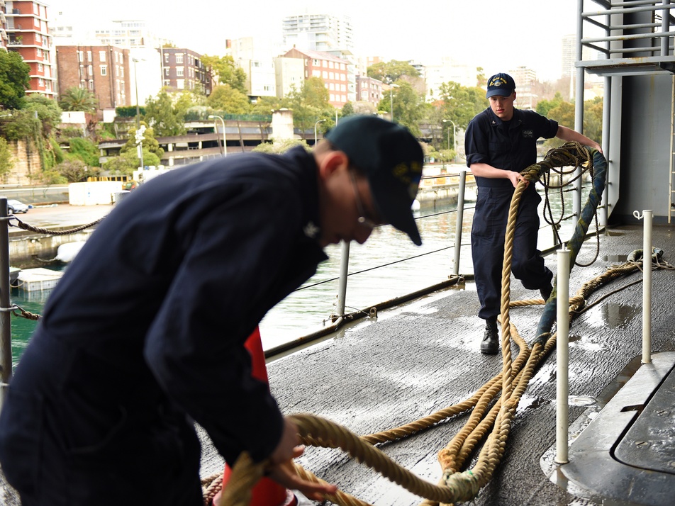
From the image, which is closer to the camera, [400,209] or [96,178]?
[400,209]

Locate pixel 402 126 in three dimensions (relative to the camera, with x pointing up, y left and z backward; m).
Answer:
(0.23, -0.12, -1.24)

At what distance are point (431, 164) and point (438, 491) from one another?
72.2 metres

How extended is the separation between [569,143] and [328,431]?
352 cm

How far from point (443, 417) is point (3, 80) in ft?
227

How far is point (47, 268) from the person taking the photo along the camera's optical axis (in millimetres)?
41357

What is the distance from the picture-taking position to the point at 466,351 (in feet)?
15.5

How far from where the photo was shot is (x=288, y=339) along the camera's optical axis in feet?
16.1

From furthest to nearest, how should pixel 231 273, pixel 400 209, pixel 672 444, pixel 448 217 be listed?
pixel 448 217 > pixel 672 444 > pixel 400 209 > pixel 231 273

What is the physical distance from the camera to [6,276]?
10.6 feet

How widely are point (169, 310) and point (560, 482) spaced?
7.28 ft

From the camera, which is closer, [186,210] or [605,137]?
[186,210]

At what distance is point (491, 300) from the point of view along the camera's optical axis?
4704 mm

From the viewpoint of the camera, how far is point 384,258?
33.9 m

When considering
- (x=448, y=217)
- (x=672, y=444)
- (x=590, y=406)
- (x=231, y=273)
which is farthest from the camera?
(x=448, y=217)

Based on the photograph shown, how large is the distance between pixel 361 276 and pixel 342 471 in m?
23.5

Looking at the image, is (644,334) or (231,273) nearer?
(231,273)

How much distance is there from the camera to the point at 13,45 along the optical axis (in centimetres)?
7950

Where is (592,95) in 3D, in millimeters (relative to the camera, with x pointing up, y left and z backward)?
(3512, -5672, -15368)

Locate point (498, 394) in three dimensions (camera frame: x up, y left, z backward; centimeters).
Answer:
(-77, -88, -377)

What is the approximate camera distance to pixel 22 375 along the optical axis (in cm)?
122

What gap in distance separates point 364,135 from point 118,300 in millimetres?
502

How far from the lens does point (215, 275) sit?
3.35 feet
